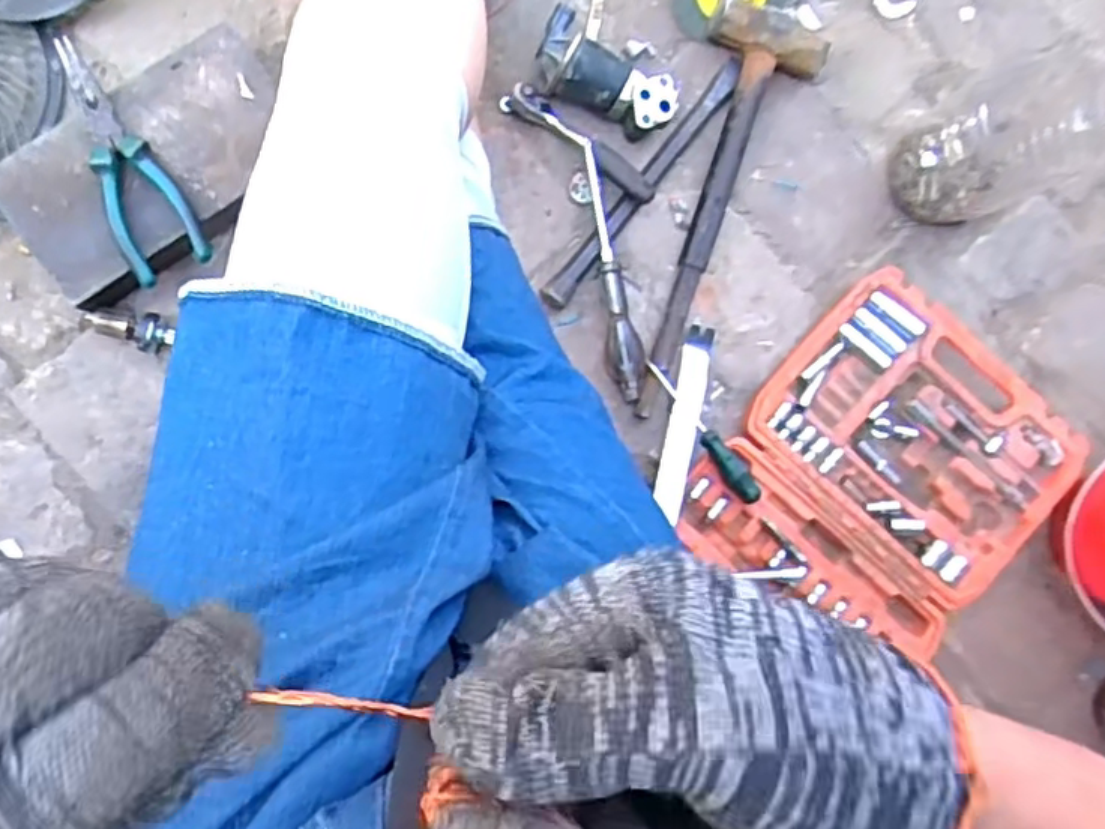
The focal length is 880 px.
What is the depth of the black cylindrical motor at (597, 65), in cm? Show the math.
Edges: (542, 39), (675, 115)
Physical size across the line of sight: about 12.7 cm
Size in the image = sqrt((675 - 542)^2 + (115 - 39)^2) = 153 px
Distance from the camera = focal length * physical size / size in the image = 880 * 12.7 / 153 = 73.0 cm
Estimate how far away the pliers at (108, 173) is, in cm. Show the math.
Edges: (54, 31), (205, 261)
Physical size across the line of sight: about 20.3 cm
Size in the image = sqrt((205 - 54)^2 + (261 - 31)^2) = 275 px
Distance from the camera = focal length * physical size / size in the image = 880 * 20.3 / 275 = 65.0 cm
